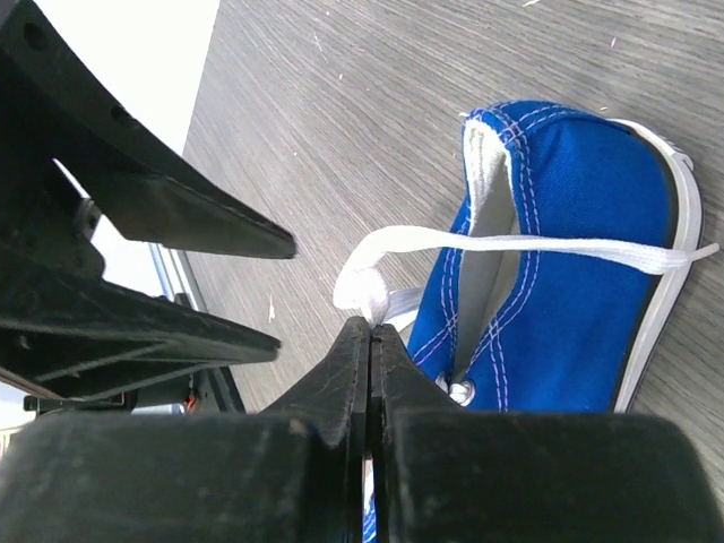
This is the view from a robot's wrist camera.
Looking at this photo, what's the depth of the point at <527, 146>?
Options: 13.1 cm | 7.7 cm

13.1 cm

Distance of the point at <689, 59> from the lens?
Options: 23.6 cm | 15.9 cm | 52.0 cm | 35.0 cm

15.9 cm

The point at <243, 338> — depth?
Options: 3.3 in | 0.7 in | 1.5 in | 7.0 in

7.0 in

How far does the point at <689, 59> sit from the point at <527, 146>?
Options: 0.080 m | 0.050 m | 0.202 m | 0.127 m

0.080 m

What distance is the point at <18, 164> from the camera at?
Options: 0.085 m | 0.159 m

0.159 m

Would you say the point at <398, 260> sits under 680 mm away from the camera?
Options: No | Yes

Yes

